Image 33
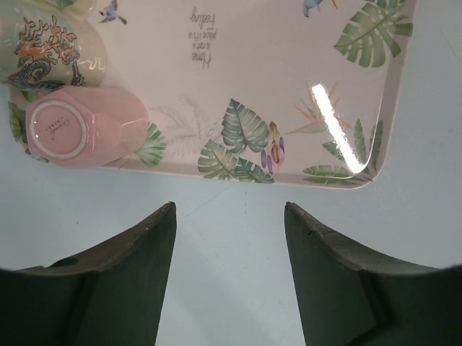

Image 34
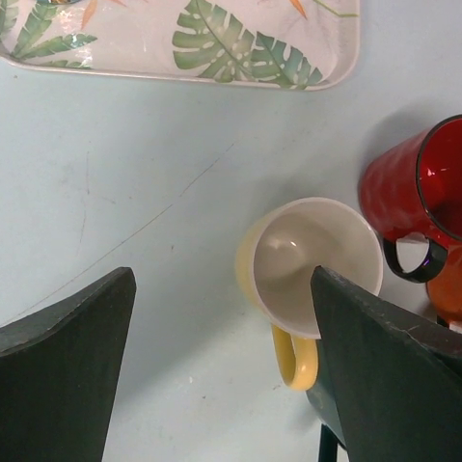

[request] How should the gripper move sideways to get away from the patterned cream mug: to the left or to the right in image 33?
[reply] right
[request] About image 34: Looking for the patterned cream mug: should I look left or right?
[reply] right
